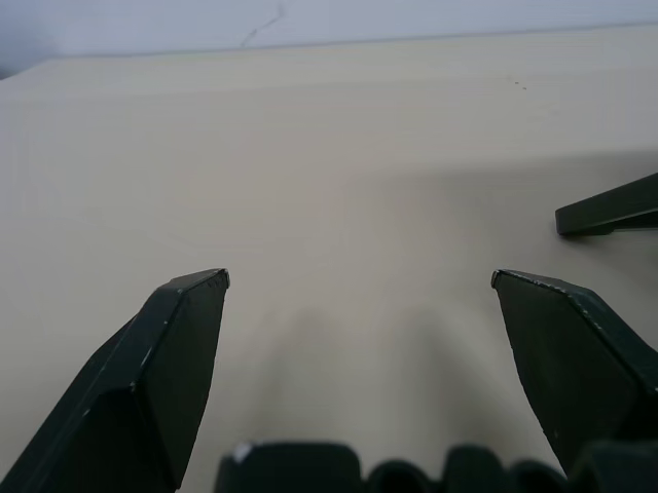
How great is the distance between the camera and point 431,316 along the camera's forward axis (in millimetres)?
141

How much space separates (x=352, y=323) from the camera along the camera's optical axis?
14.1 cm

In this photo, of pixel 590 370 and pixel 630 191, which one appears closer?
pixel 590 370

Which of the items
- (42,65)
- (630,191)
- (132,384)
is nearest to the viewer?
(132,384)

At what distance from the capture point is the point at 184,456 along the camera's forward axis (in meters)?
0.072

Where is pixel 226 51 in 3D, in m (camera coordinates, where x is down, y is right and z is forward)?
(-0.230, -0.118, 0.460)

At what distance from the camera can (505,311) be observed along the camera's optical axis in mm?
98

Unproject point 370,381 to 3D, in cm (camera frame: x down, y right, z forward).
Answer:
(4.0, 1.3, 12.4)

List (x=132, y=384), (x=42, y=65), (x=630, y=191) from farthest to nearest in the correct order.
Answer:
(x=42, y=65) → (x=630, y=191) → (x=132, y=384)

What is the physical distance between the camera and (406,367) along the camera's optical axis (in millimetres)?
127

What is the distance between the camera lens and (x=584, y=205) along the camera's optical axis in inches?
5.98

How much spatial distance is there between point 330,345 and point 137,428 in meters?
0.079

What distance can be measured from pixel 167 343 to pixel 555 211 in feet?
0.579

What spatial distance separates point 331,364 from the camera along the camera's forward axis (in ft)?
0.422

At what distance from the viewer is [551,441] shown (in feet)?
0.249

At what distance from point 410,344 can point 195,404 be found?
0.251ft

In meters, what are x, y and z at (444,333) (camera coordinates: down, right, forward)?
(0.028, 0.039, 0.135)

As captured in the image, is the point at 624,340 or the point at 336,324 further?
the point at 336,324

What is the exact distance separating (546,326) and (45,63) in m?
0.596

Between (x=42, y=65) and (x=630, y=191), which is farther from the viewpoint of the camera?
(x=42, y=65)

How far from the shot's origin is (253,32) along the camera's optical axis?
449mm

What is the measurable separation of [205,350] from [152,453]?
2.3 centimetres

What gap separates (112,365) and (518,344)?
0.081 m
